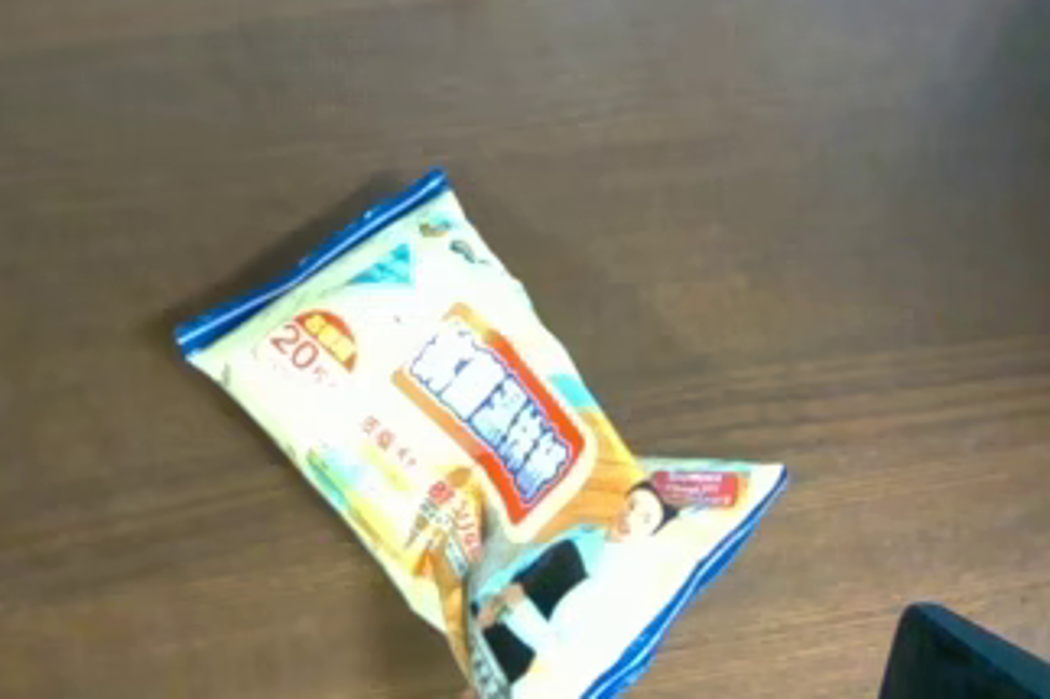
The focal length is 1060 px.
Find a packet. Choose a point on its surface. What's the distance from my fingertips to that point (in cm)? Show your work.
Where the fingertips would meet: at (362, 672), depth ≈ 9.5 cm
Packet: at (547, 538), depth ≈ 36.1 cm
Ahead = object depth − fingertip depth = 36.1 − 9.5 = 26.6 cm
Right of the fingertips ≈ 6.1 cm
Down from the fingertips ≈ 4.8 cm
Total distance = √(ahead² + right² + down²) = √(26.6² + 6.1² + 4.8²) = 27.7 cm
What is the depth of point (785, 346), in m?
0.461
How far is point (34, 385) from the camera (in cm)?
43.9
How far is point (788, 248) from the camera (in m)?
0.486
